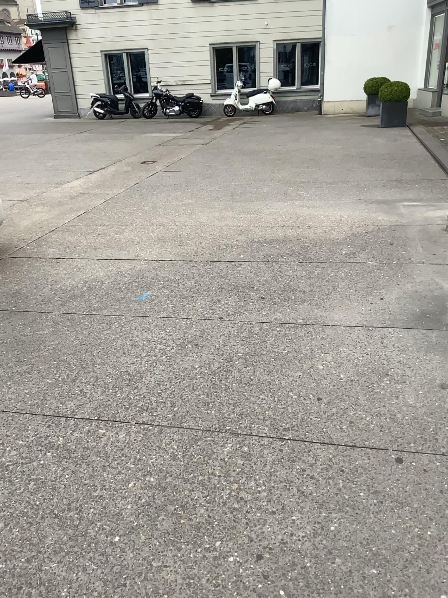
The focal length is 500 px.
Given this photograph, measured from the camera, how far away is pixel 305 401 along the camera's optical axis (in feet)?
8.16

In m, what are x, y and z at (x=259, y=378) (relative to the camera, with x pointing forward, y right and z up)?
(2.70, 0.20, -0.47)

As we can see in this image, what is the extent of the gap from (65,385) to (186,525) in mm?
1228

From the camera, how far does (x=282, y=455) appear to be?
7.07 ft

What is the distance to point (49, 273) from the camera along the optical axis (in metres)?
4.44

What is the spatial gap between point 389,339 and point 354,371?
43 cm

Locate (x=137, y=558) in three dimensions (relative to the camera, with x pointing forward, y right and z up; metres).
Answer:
(1.74, -0.30, -0.93)

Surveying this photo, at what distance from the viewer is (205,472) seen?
82.4 inches

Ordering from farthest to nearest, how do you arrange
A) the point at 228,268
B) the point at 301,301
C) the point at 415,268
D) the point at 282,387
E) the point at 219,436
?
the point at 228,268
the point at 415,268
the point at 301,301
the point at 282,387
the point at 219,436

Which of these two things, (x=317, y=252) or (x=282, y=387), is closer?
(x=282, y=387)

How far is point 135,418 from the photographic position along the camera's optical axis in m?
2.45

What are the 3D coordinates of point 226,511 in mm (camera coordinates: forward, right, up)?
(1899, 13, -838)

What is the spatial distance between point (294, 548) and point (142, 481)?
0.68 metres

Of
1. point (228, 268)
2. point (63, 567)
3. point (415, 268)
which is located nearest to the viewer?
point (63, 567)

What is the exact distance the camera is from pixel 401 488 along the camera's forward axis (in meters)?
1.94

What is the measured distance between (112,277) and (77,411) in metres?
1.85

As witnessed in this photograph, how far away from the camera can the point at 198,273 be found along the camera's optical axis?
4.19 metres

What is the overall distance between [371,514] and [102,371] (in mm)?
1654

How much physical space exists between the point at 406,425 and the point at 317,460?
47 centimetres

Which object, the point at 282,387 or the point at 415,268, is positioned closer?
the point at 282,387

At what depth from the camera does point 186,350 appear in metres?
3.03

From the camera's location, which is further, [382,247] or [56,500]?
[382,247]

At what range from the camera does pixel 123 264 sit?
14.8ft
